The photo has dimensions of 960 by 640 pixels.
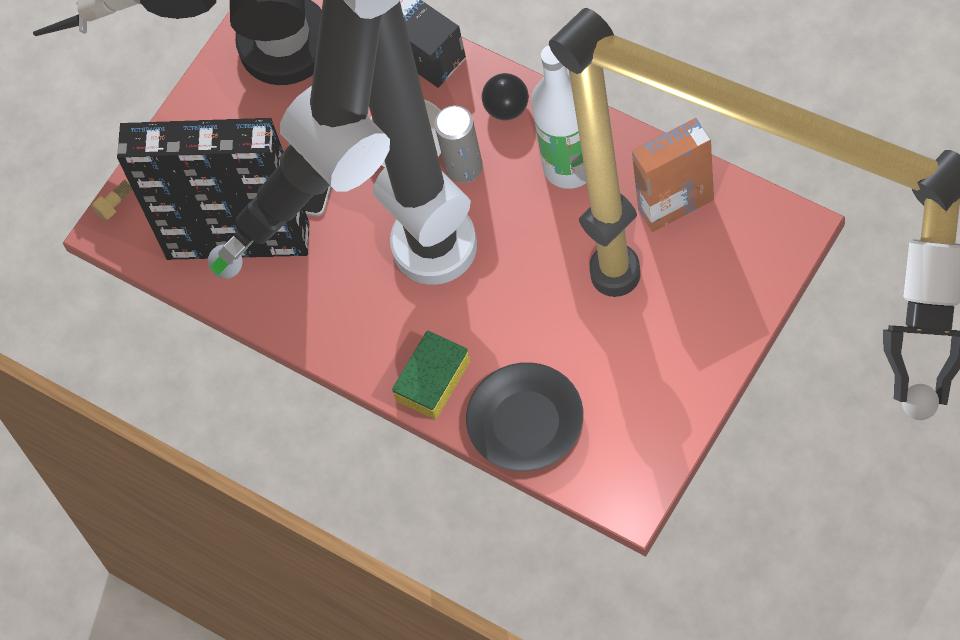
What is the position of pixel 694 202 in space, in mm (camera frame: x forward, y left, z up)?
(3545, -295, 162)

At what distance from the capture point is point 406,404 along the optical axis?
3.478 meters

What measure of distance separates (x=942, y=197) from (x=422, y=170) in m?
0.704

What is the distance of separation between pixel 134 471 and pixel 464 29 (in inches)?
57.86

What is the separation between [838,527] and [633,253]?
939mm

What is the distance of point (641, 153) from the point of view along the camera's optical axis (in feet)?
11.206

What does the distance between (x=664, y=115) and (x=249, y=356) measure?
85.7 centimetres

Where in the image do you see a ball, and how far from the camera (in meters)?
(921, 402), 2.999 meters

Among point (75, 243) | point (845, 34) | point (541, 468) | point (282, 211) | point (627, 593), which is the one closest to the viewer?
point (282, 211)

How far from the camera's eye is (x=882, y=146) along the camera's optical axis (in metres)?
2.976

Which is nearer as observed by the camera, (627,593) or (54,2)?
(627,593)

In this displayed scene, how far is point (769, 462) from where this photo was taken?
431.1 cm

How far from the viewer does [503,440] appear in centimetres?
344.6

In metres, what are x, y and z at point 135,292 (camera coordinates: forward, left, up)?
(4.574, 0.611, 0.049)

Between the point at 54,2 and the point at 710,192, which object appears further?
the point at 54,2

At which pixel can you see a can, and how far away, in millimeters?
[458,144], 3518 millimeters

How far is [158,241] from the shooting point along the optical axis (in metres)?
3.568

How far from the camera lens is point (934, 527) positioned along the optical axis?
13.885ft

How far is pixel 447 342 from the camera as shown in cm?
347.7
